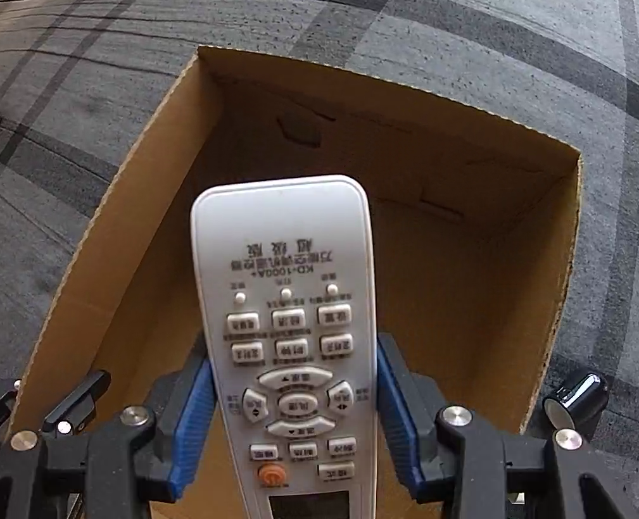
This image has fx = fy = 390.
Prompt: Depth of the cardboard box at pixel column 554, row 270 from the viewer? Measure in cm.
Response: 15.3

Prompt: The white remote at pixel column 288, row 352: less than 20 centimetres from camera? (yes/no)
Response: Yes

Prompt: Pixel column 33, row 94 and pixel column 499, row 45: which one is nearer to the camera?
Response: pixel column 499, row 45

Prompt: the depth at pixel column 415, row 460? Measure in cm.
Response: 7.2

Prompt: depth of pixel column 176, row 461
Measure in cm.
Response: 7.0

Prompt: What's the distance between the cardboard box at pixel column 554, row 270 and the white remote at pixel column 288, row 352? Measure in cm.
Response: 12.7

